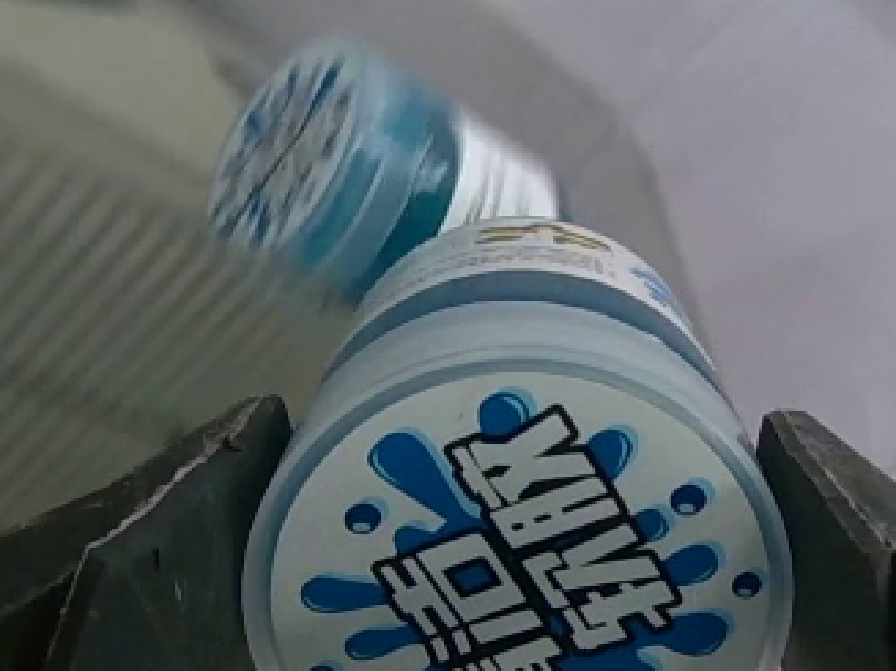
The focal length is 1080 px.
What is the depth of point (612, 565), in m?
0.122
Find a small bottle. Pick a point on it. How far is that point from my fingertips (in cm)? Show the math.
Where the fingertips would meet: at (524, 433), depth ~ 14.9 cm
Small bottle: at (519, 562), depth ~ 12.2 cm
Ahead = object depth - fingertip depth = 12.2 - 14.9 = -2.7 cm
Right of the fingertips ~ 0.0 cm
Down from the fingertips ~ 1.2 cm
Total distance = sqrt(ahead**2 + right**2 + down**2) = sqrt((-2.7)**2 + 0.0**2 + 1.2**2) = 3.0 cm
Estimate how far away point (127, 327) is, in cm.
22.9
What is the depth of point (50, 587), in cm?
8.3
